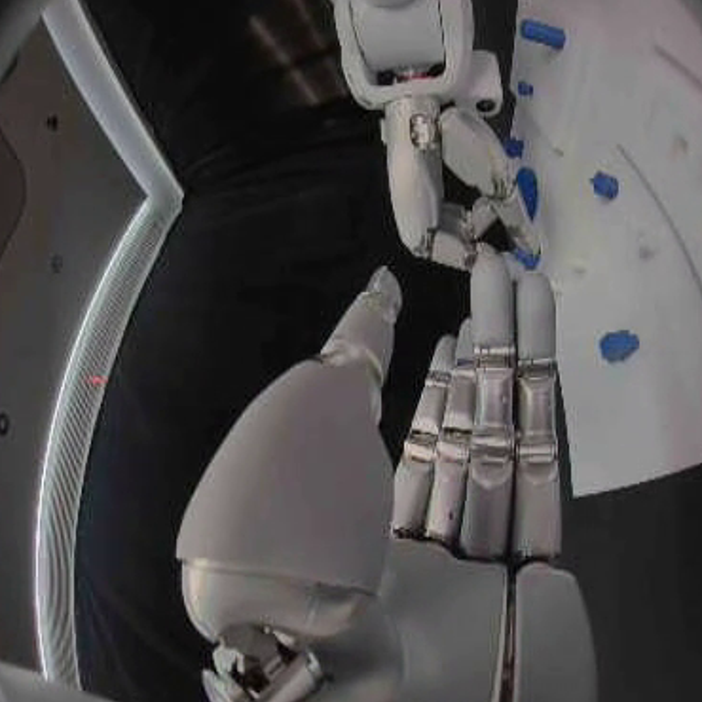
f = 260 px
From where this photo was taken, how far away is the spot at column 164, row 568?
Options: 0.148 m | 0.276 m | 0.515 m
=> 0.515 m
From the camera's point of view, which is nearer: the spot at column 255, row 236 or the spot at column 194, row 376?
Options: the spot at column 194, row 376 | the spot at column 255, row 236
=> the spot at column 194, row 376
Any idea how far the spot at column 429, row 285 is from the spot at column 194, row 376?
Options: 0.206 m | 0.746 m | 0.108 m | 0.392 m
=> 0.746 m
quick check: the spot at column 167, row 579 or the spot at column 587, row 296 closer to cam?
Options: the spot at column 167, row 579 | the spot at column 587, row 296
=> the spot at column 587, row 296
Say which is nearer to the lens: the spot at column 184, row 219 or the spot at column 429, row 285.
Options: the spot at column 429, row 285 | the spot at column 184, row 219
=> the spot at column 429, row 285
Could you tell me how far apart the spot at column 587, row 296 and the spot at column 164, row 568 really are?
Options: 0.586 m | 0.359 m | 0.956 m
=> 0.956 m
